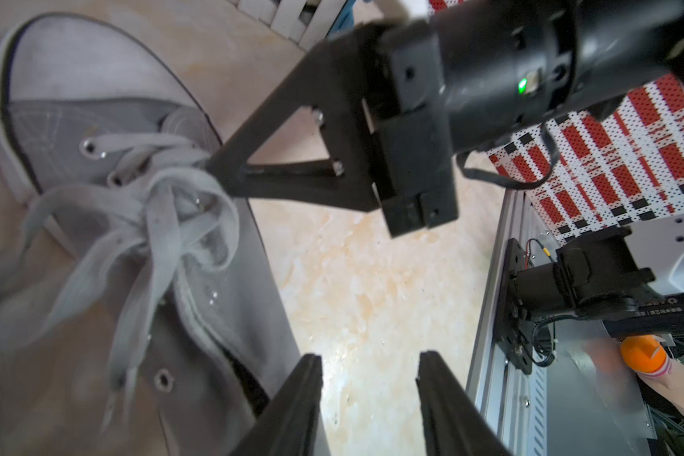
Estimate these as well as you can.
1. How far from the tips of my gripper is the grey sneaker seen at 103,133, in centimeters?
14.1
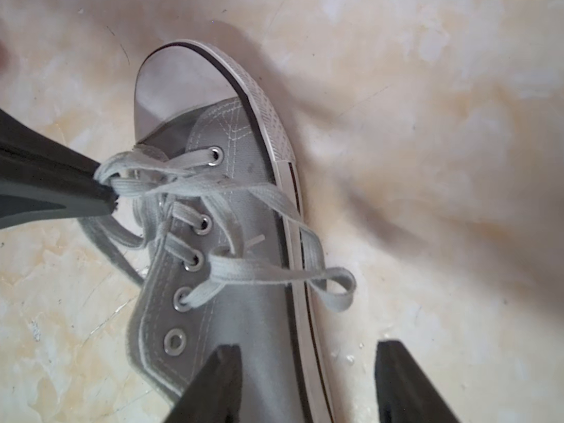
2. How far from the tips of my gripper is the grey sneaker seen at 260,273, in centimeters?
6.4
